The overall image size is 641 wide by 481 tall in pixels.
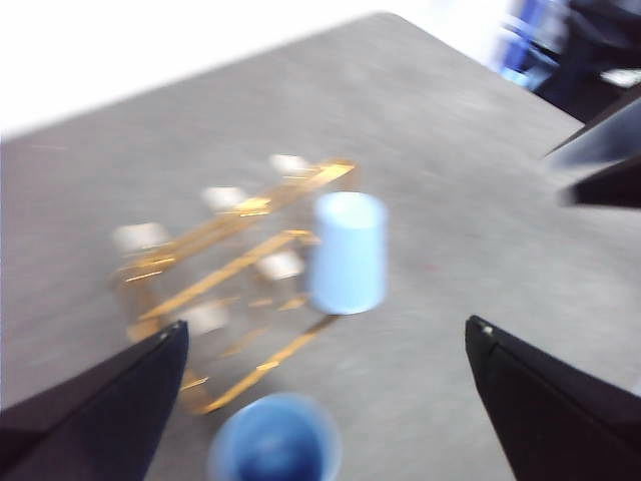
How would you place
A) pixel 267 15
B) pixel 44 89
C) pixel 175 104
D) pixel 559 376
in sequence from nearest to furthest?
pixel 559 376 → pixel 44 89 → pixel 175 104 → pixel 267 15

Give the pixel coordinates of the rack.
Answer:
(234,215)

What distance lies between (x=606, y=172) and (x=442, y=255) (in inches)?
16.46

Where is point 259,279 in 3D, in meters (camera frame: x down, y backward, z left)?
(0.046, -0.551, 0.083)

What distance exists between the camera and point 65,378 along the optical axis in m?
0.457

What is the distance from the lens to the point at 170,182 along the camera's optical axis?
0.636 m

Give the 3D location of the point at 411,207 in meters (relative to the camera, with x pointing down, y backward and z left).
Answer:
(-0.047, -0.649, -0.119)

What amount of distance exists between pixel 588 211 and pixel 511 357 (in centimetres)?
66.8

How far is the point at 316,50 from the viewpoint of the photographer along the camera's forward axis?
881 mm

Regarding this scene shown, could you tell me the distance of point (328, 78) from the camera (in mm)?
827

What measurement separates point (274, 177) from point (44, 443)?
602mm

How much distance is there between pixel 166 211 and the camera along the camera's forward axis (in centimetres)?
60.3

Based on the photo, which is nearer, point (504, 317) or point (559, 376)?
point (559, 376)

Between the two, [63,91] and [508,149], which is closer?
[63,91]

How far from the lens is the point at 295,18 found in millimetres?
889

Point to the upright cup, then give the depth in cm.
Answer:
(273,441), 38.7 cm

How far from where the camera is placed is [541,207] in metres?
0.672

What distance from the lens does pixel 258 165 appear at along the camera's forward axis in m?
0.673

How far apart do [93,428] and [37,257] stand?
54.4cm
